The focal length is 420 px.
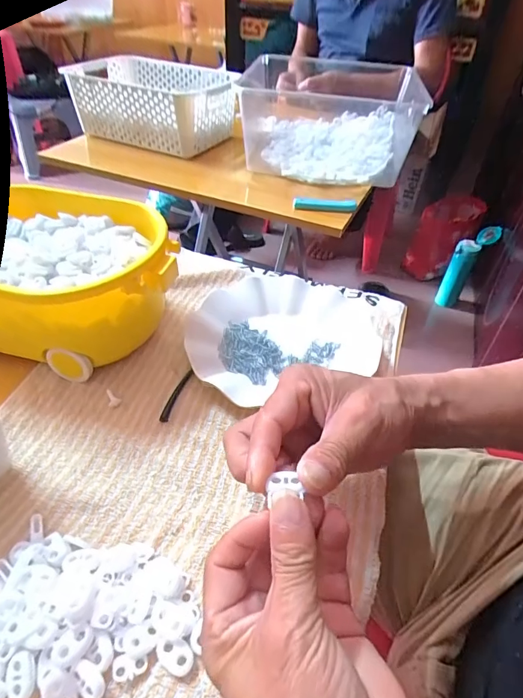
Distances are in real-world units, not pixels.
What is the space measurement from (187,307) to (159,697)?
1.097 ft

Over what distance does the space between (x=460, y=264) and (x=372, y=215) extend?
0.302 m

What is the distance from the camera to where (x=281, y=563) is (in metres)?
0.193

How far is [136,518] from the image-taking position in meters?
0.292

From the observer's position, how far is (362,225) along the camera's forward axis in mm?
1367

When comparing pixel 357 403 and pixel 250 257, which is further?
pixel 250 257

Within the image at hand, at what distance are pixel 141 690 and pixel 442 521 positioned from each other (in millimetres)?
263

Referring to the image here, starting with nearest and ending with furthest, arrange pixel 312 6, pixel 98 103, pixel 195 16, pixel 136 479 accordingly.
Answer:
pixel 136 479 → pixel 98 103 → pixel 312 6 → pixel 195 16

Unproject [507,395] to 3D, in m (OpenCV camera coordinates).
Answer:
(0.179, 0.034, 0.303)

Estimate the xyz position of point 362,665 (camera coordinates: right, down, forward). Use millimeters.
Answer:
(47, 149, 197)

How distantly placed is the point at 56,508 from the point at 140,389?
0.118 metres

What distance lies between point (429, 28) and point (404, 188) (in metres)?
0.636

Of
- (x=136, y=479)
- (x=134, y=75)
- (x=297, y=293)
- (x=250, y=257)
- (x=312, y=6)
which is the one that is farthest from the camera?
(x=250, y=257)

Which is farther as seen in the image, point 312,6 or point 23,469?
point 312,6

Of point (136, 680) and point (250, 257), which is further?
point (250, 257)

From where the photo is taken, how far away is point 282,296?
0.463 m

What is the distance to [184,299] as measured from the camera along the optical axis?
0.475 meters

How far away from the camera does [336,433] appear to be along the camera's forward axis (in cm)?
23.8

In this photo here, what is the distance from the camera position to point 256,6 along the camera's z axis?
1.429m

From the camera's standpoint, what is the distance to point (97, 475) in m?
0.315

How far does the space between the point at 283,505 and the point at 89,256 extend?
0.923 ft

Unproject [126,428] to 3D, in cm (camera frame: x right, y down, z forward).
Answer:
(-11.1, 6.5, 34.4)

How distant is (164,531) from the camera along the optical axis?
0.939ft
